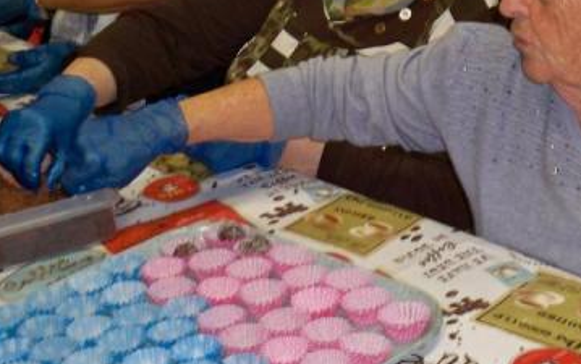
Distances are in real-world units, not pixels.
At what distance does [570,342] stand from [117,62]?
3.17 ft

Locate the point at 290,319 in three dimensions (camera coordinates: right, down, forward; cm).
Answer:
(0, 13, 108)

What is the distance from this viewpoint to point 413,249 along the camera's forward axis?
1251 millimetres

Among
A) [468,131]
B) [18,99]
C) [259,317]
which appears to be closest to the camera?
[259,317]

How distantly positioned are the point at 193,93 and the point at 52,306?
91cm

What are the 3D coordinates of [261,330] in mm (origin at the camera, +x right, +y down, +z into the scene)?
(-25, 134, 1070)

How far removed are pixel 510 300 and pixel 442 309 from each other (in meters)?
0.07

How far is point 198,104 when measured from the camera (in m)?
1.49

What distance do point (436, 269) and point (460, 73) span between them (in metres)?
0.31

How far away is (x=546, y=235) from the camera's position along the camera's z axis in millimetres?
1283

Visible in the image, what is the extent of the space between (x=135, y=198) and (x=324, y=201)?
245 mm

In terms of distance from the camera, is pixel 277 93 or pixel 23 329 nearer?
pixel 23 329

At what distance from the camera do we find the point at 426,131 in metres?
1.49

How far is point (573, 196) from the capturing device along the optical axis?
126 centimetres

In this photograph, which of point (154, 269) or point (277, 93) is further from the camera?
point (277, 93)

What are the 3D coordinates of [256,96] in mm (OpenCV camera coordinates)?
(-44, -111, 1506)

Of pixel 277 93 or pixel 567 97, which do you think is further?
pixel 277 93

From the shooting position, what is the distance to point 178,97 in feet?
5.00

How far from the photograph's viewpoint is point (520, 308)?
1106mm

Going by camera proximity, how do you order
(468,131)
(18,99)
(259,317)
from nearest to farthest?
(259,317)
(468,131)
(18,99)

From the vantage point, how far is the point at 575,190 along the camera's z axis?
1261mm

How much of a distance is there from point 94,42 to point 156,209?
0.50 metres

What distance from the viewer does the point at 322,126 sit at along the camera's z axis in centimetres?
152
